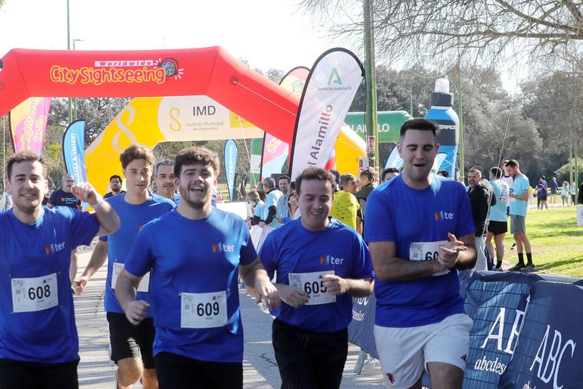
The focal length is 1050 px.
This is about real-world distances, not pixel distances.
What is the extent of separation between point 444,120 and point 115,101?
41118 mm

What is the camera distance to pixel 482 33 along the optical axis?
1630 centimetres

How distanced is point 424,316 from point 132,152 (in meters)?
2.76

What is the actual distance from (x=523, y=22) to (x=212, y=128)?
1503cm

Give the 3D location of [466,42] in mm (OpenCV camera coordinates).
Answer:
(2700, -2347, 16444)

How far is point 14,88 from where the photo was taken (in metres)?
19.7

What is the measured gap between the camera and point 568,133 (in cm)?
6715

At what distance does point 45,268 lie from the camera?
18.1 feet

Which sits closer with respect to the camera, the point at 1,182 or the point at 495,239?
the point at 495,239

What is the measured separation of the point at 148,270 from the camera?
5482mm

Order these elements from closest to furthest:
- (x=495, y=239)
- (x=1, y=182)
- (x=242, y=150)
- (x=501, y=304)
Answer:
(x=501, y=304), (x=495, y=239), (x=1, y=182), (x=242, y=150)

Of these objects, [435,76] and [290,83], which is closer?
[435,76]

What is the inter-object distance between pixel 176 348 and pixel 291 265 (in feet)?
2.96

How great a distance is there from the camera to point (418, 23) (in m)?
16.0

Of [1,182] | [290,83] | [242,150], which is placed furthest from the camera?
[242,150]

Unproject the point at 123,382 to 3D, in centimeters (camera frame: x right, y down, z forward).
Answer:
(-123, 137, 757)

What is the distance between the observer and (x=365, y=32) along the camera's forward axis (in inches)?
687

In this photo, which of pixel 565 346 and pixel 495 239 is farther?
pixel 495 239

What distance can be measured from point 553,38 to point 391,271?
11.7m

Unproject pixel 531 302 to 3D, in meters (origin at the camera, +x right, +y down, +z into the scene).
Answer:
(1.59, 0.72, 7.03)

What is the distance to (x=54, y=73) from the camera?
65.1 feet

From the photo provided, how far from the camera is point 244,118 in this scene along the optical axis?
20.2m

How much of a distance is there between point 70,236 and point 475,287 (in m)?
3.41
